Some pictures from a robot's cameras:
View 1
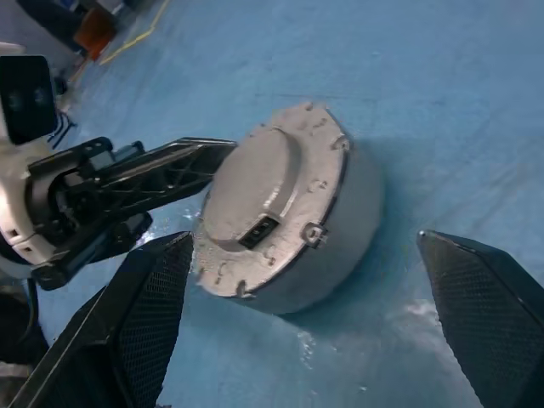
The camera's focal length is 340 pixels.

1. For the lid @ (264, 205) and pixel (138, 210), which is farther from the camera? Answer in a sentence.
I think pixel (138, 210).
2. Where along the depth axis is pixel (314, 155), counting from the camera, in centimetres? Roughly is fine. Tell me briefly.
Somewhere near 14 centimetres.
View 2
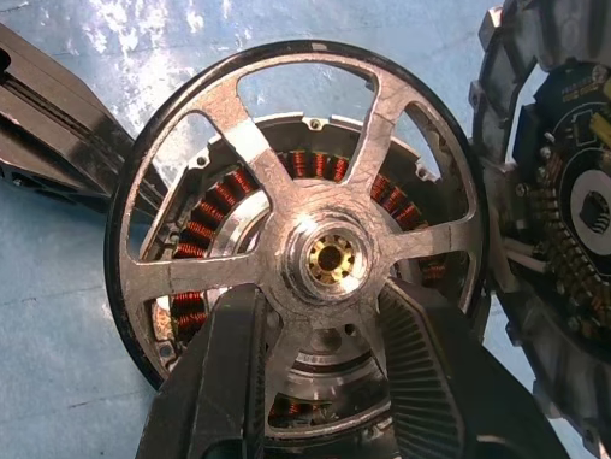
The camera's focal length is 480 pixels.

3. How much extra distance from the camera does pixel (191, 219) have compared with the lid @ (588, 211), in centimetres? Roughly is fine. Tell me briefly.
Close to 2 centimetres.
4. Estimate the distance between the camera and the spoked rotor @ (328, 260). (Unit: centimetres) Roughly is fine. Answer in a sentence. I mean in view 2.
Its depth is about 9 centimetres.
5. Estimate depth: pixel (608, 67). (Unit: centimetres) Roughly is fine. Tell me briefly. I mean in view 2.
Estimated at 8 centimetres.
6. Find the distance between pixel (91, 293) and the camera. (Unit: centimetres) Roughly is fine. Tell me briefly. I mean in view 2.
Around 14 centimetres.
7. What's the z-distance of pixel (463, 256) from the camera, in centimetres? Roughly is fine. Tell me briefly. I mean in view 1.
8 centimetres, roughly.
